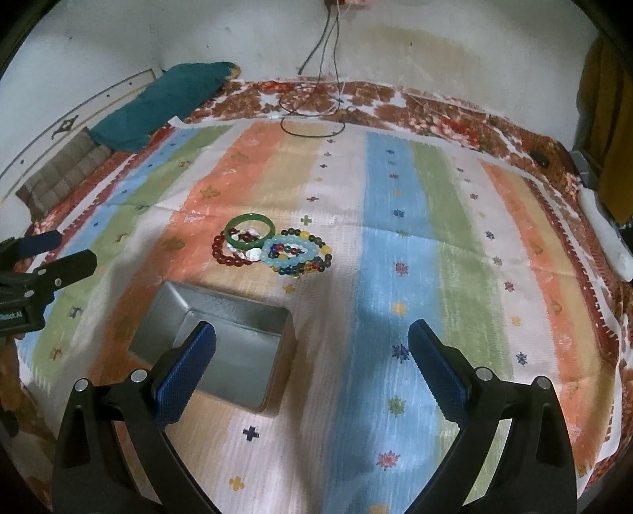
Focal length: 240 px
[request] depth of the striped pastel cloth at (396, 245)
I need it in millimeters.
[reply] 325 mm
[request] Check which of pixel (375, 386) and pixel (349, 335) is farther from the camera.
[reply] pixel (349, 335)
[request] Straight-line distance, pixel (349, 335) to the striped pastel cloth at (396, 245) in millimeters?
[reply] 146 mm
[request] From the camera, how far is pixel (431, 371) in millimeters?
[reply] 83 mm
[request] what depth is pixel (185, 172) at
I need it in millimeters.
[reply] 456 mm
[request] Looking at this photo, what's the depth of pixel (205, 405) in millimeters?
[reply] 194 mm
[request] Please verify whether the lens is less than 400 mm from pixel (400, 435). Write 1 for yes and 0 for no.
[reply] 1
